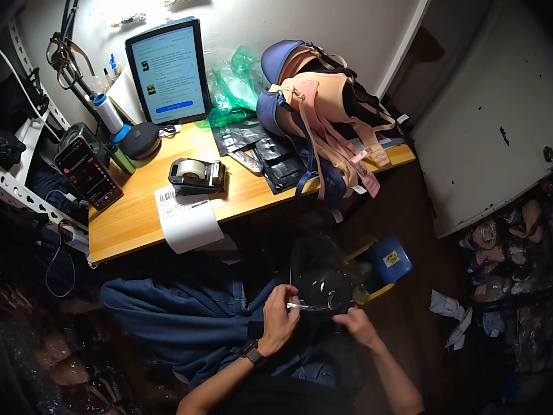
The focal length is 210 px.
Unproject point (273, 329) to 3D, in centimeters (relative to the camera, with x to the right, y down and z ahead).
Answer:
(-0.5, 21.2, 32.6)

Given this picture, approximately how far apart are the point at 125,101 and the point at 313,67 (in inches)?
17.15

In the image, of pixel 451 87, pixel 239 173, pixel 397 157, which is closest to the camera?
pixel 239 173

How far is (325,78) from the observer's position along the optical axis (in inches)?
13.39

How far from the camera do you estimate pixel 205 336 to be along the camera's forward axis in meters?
0.37

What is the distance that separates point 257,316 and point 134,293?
27.2 centimetres

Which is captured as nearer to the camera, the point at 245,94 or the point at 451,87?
the point at 245,94

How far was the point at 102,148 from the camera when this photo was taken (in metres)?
0.30

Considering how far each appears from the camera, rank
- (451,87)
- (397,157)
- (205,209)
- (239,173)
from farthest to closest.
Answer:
(451,87) > (397,157) > (239,173) > (205,209)

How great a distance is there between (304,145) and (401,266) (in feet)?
1.73

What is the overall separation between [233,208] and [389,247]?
0.54m

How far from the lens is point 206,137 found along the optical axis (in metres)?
0.46

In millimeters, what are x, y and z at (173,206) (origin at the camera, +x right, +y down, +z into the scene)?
(-187, -2, 353)

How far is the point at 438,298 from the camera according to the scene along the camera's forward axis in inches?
38.04

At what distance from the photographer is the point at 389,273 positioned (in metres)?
0.62

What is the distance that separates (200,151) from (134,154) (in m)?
0.15

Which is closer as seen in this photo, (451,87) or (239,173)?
(239,173)

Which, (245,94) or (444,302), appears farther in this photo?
(444,302)

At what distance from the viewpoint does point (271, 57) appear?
377 mm

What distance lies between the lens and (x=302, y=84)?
31.9 centimetres

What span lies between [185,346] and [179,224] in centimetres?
27.1

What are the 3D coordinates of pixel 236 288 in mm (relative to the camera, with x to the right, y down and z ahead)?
(-86, 174, 429)

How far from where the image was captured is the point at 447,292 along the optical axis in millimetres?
963
